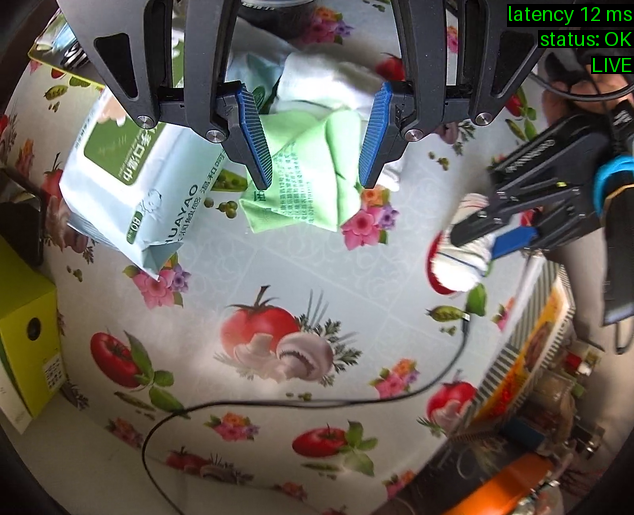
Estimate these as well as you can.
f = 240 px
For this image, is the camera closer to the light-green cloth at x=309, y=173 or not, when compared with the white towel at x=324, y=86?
nope

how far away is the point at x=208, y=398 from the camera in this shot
185 mm

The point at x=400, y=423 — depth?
227 mm

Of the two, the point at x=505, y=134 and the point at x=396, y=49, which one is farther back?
the point at x=505, y=134

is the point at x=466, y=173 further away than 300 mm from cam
nope

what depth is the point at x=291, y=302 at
184 mm

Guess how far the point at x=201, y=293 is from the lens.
169 mm

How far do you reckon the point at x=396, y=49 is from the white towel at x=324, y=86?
135 mm

